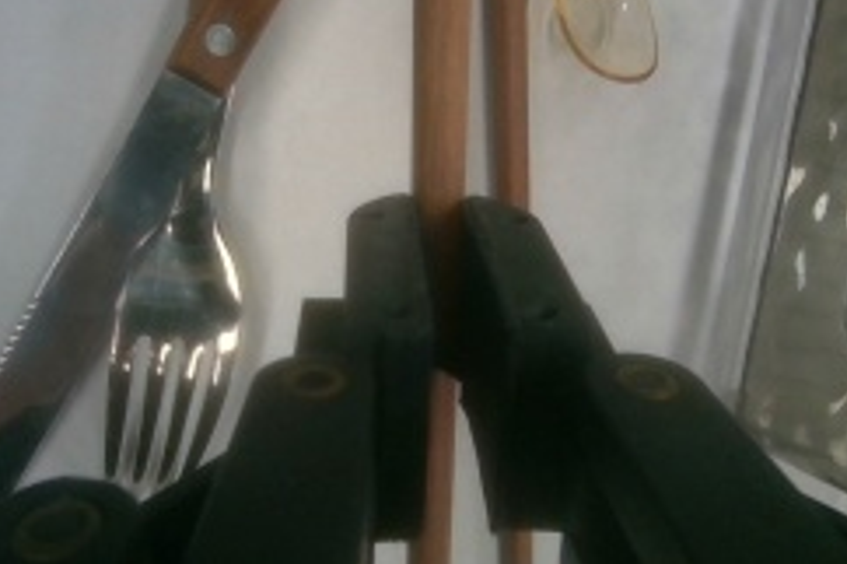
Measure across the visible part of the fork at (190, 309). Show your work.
Physical size: about 2.4 cm
Edge pixels: (119, 298), (240, 317)
Apparent size = sqrt((240 - 119)^2 + (317 - 298)^2) = 122 px
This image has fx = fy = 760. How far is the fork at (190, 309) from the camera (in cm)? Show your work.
Distance from the camera = focal length * physical size / apparent size = 760 * 2.4 / 122 = 15.0 cm
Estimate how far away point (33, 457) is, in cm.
15.8
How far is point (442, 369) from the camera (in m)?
0.092
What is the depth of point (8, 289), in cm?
15.7
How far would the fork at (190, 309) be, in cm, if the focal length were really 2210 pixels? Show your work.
Distance from the camera = focal length * physical size / apparent size = 2210 * 2.4 / 122 = 43.5 cm
